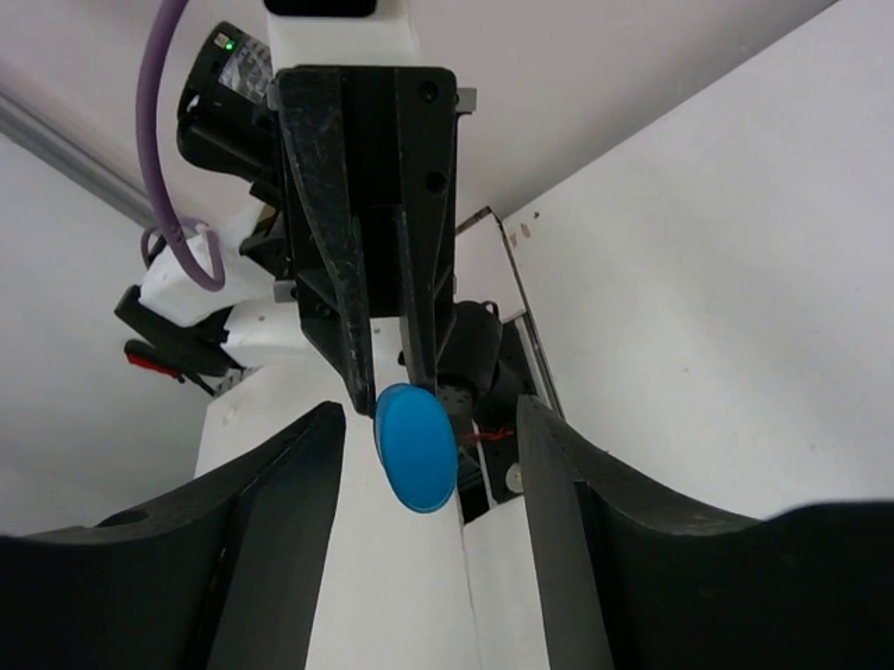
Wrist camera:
1. I'm about to grab the blue cap @ (415,447). How wide is it?
Approx. 1.6 centimetres.
2. how long is the blue cap @ (415,447)
Approx. 2.8 centimetres.
3. Need depth of the blue cap @ (415,447) from the camera.
Approx. 11.7 centimetres.
